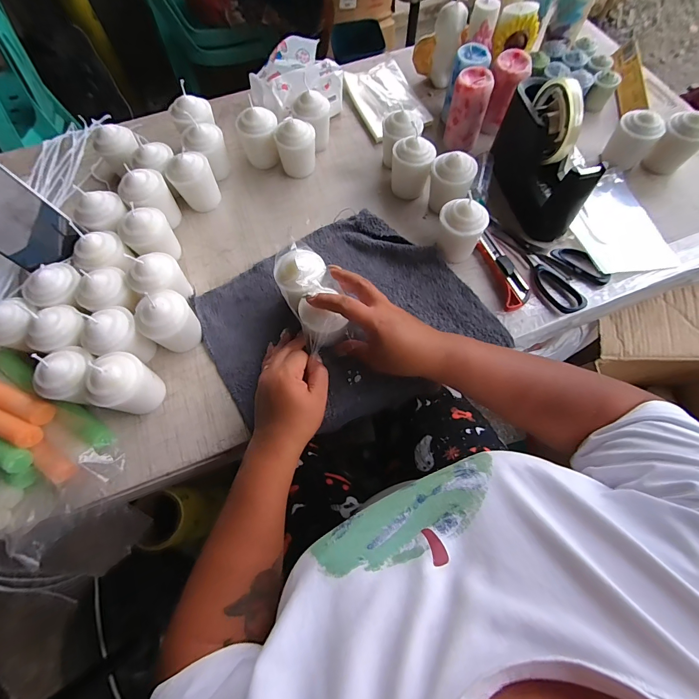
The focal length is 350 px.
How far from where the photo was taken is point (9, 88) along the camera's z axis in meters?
1.11

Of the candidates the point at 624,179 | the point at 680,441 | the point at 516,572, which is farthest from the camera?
the point at 624,179

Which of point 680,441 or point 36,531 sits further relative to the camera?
point 36,531

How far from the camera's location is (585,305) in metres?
0.43

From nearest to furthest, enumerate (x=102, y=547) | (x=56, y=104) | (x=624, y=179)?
(x=102, y=547) < (x=624, y=179) < (x=56, y=104)

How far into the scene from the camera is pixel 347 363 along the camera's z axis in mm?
410

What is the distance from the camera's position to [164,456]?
1.256 feet

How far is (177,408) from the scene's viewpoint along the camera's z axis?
40.1 centimetres

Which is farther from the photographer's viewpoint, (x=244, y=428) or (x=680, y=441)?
(x=244, y=428)

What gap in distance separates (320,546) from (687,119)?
2.255 ft

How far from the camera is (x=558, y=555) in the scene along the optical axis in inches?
7.99

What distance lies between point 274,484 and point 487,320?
12.06 inches

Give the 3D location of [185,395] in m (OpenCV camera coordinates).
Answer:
(-0.191, 0.054, 0.406)

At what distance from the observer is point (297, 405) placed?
343mm

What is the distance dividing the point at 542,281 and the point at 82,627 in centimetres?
131.5

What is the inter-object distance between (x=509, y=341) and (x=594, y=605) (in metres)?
0.29

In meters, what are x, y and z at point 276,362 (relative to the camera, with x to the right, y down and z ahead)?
(-0.077, 0.014, 0.368)

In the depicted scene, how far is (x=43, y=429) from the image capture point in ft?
1.21

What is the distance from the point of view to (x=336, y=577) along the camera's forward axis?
240 millimetres

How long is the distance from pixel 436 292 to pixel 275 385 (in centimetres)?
23.6

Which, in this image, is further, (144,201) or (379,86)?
(379,86)

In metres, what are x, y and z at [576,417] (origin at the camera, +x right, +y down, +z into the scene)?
(0.212, 0.064, 0.327)

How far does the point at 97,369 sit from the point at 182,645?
0.25m
